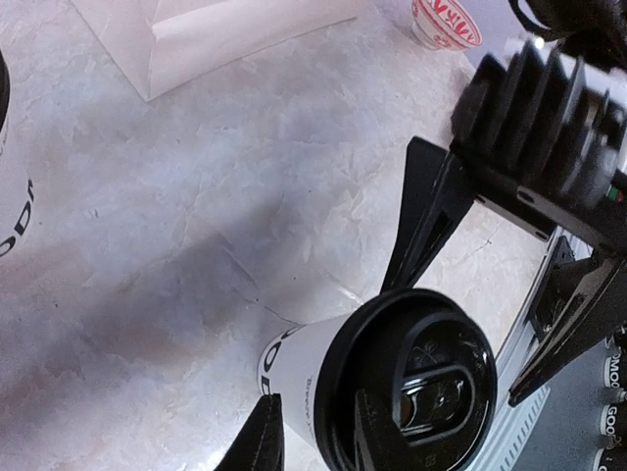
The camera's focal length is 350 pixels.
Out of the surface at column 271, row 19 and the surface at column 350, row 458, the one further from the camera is the surface at column 271, row 19.
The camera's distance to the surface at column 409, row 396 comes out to 10.8 cm.
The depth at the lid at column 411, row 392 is 10.9 cm.
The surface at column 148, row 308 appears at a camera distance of 18.2 cm.
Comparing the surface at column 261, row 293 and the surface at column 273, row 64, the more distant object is the surface at column 273, row 64.
